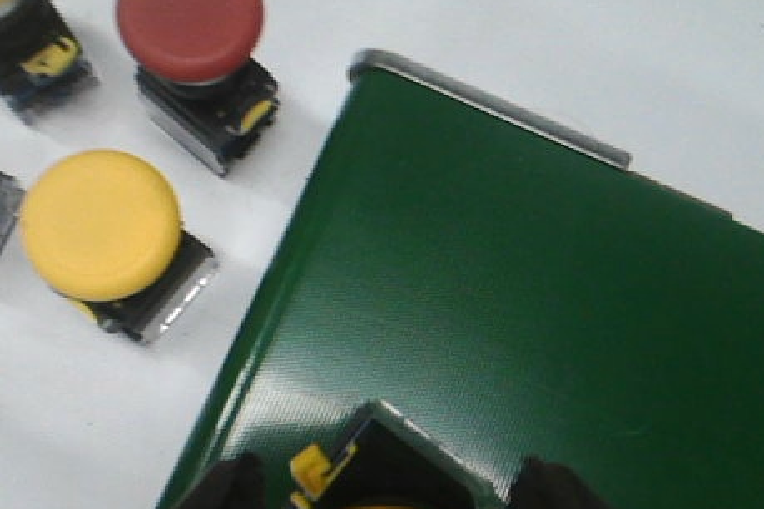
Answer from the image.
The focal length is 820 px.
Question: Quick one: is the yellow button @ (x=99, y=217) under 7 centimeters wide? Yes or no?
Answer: Yes

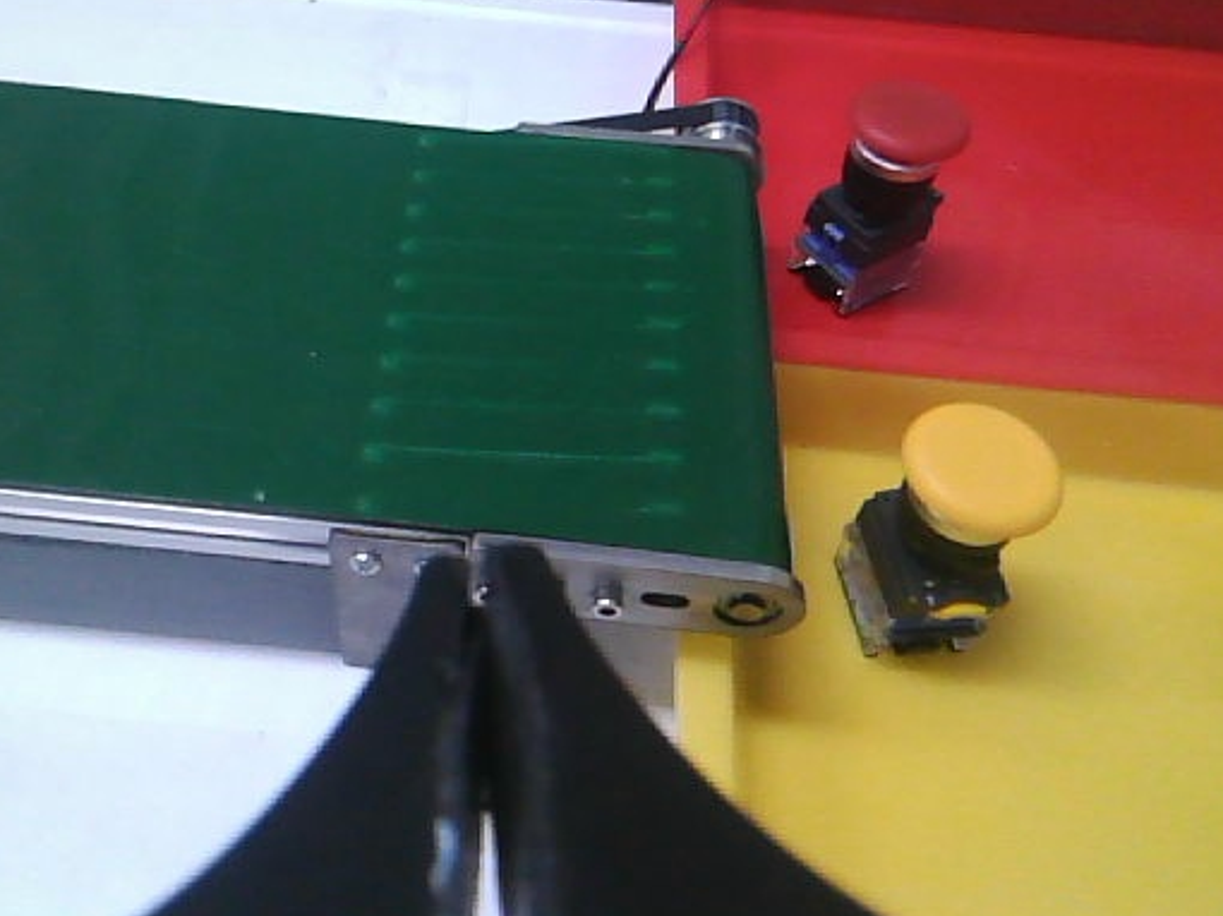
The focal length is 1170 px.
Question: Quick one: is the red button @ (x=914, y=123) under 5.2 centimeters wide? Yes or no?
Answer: Yes

